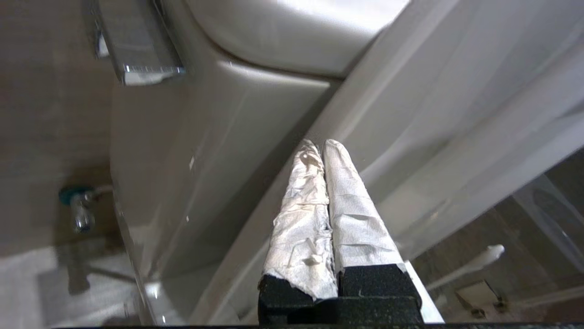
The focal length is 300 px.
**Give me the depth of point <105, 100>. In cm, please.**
Point <105, 100> sits about 47.4 cm away.

